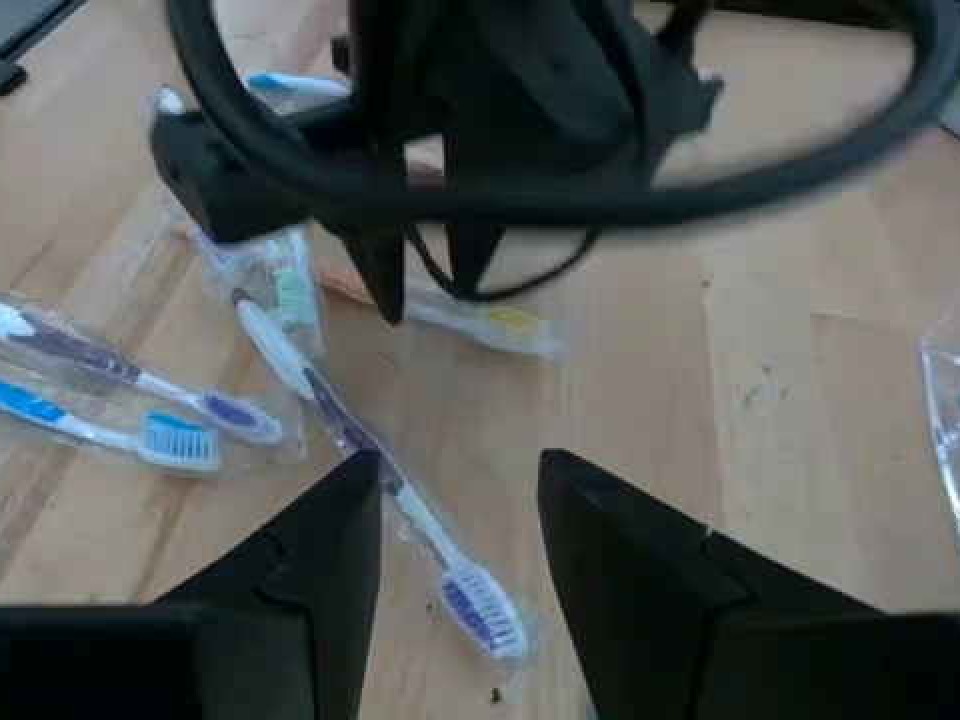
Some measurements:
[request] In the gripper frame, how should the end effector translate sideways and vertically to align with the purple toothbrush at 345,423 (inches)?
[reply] The gripper should go 1.2 inches left and 2.0 inches down.
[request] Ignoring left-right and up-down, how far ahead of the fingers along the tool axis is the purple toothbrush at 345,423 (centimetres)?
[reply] About 12.1 centimetres.
